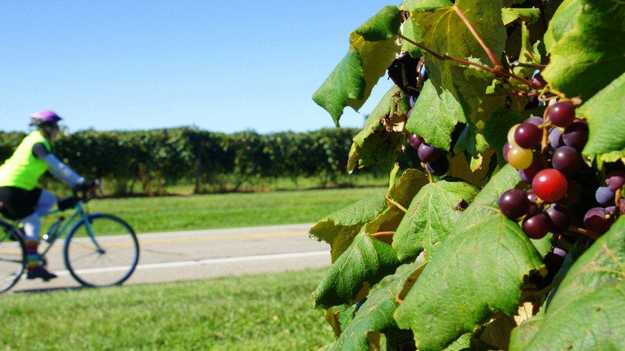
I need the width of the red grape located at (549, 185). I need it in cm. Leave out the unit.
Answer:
1.7
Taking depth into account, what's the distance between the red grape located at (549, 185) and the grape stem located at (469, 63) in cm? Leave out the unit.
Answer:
7.7
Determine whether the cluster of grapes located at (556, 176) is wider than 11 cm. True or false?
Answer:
False.
